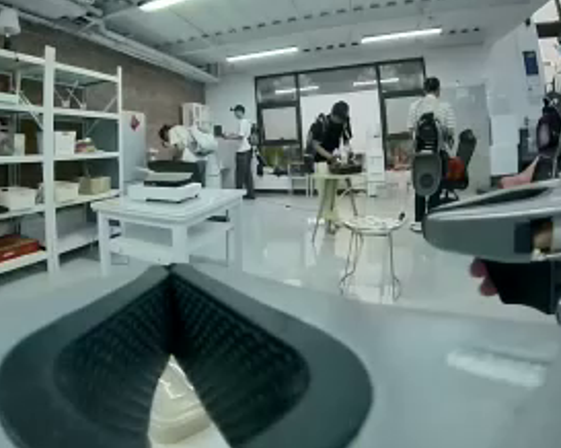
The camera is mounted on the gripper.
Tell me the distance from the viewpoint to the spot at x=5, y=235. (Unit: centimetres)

It's roughly 215.8 centimetres from the lens.

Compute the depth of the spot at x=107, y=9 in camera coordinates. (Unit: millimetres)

Depth: 2590 millimetres.

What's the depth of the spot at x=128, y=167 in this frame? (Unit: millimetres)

Roughly 3159 millimetres.

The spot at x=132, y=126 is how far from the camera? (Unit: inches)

Looks like 125.1 inches.

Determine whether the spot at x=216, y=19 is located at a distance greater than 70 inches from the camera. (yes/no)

yes

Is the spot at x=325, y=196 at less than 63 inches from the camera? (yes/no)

no

